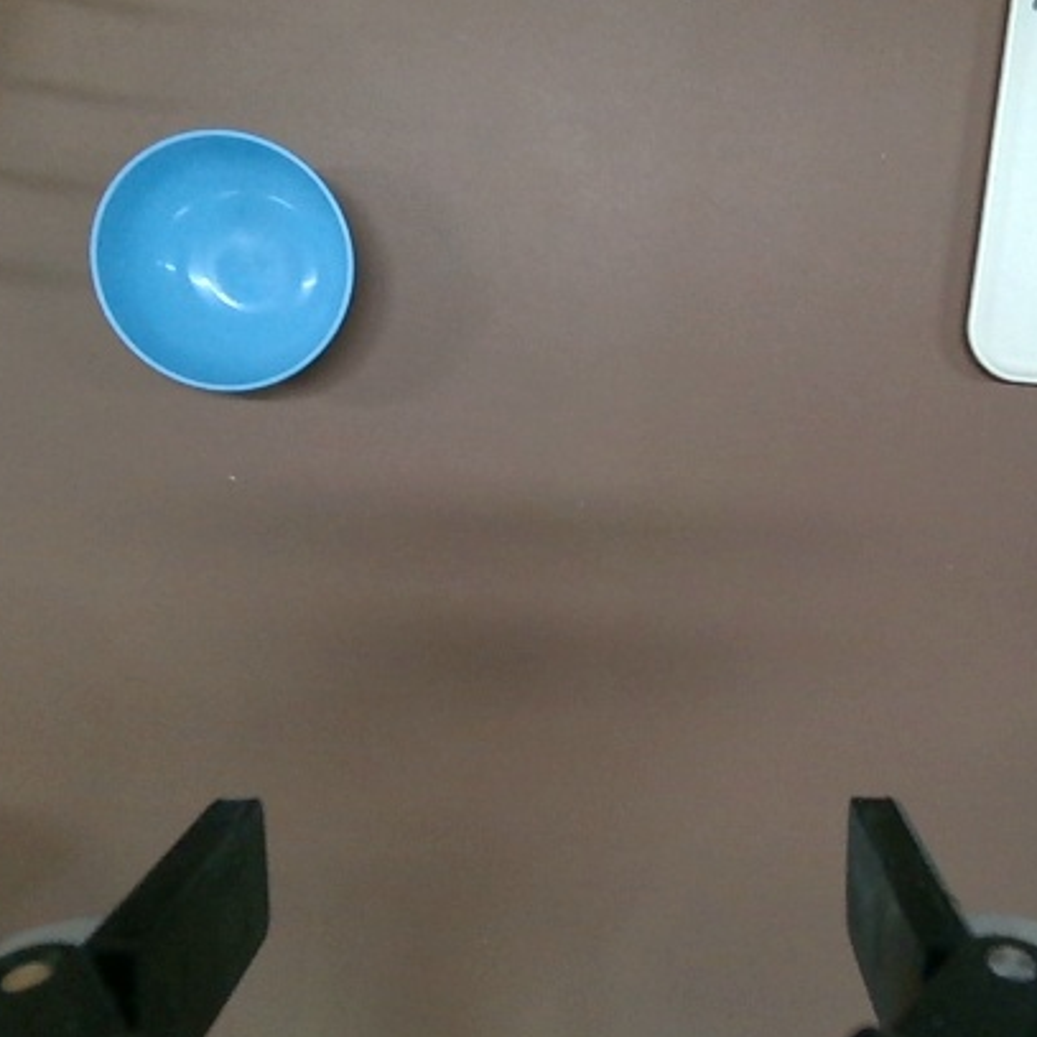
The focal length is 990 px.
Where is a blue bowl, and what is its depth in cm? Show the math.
Pixel: (220, 256)
Edge pixels: (128, 164), (317, 354)
Size in pixels = sqrt((317 - 128)^2 + (354 - 164)^2) = 268 px
True size ≈ 13.5 cm
Depth = focal length * true size / size in pixels = 990 * 13.5 / 268 = 49.9 cm
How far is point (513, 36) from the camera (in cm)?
55.9
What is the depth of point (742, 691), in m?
0.621
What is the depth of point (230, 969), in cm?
13.8
